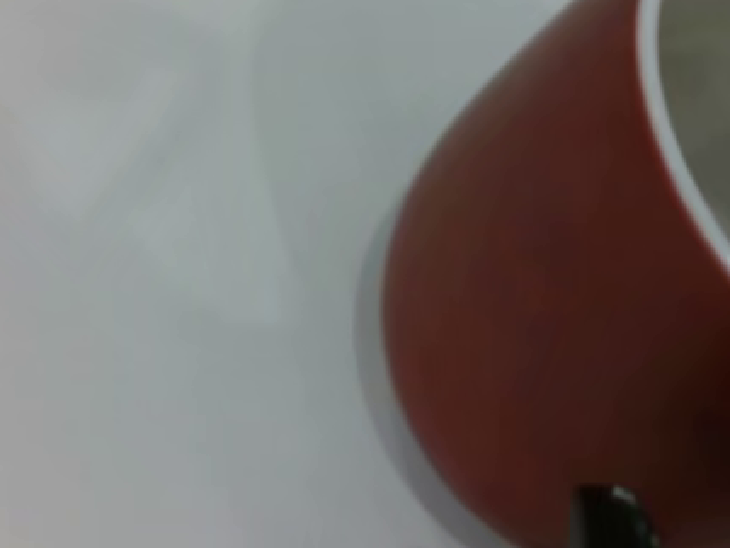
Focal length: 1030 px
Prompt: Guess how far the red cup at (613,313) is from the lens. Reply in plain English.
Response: Roughly 127mm.

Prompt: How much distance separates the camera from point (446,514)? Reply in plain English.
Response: I'd say 189mm.

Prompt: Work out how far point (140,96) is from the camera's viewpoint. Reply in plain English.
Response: It's about 204mm away.

